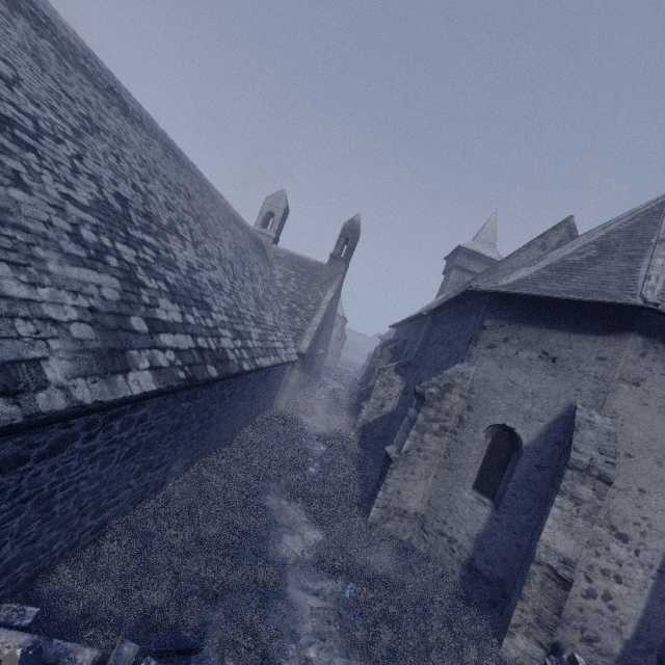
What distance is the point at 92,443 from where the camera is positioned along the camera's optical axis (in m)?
4.20

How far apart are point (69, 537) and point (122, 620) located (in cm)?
129

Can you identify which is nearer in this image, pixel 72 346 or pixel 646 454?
pixel 72 346

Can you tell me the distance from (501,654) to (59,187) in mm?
10576

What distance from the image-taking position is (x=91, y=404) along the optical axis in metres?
3.62

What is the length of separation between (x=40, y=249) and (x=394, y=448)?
841cm

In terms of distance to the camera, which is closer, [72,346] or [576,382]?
[72,346]

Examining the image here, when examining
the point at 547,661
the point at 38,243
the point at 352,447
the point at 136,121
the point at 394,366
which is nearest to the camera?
the point at 38,243

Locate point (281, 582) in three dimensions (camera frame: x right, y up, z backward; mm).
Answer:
(-886, -4307, -5730)

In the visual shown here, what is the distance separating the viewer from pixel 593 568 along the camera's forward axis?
21.9ft

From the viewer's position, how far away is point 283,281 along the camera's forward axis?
68.9 feet

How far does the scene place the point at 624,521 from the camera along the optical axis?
666cm

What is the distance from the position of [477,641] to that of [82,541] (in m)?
6.62

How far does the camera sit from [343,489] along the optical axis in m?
10.0

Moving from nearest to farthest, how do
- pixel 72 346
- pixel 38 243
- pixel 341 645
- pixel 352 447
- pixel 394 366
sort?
1. pixel 72 346
2. pixel 38 243
3. pixel 341 645
4. pixel 352 447
5. pixel 394 366

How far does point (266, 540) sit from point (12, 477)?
483cm

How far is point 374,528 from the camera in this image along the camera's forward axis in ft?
27.5

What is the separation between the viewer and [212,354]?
23.6 ft

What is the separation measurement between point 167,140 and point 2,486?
40.8ft

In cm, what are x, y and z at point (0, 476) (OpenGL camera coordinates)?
(-310, -134, -311)

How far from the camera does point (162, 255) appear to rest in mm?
7113

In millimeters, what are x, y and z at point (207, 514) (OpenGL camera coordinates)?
(-2554, -3719, -6781)
